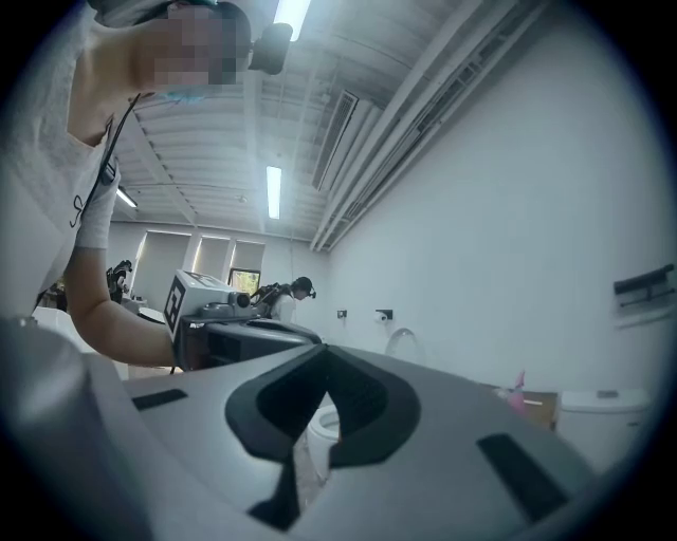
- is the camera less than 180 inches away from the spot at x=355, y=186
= Yes
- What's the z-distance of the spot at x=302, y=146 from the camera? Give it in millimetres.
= 1638
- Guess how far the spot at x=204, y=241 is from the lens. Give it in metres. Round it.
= 3.14
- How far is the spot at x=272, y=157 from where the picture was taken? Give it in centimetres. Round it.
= 176
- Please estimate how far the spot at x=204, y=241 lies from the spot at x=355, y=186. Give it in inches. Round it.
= 145
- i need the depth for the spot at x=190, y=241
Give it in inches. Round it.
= 117
